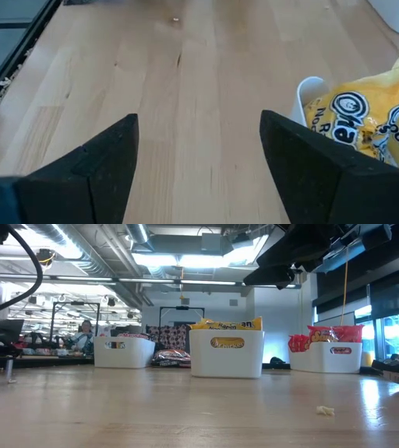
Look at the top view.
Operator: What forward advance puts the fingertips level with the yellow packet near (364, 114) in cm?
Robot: 5.2
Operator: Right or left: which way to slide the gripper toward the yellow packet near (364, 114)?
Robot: right
